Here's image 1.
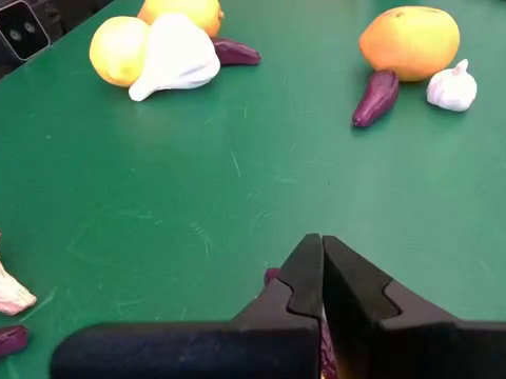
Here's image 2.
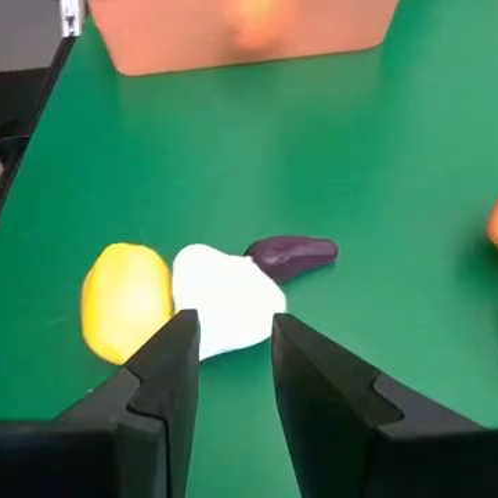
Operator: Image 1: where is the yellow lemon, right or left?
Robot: left
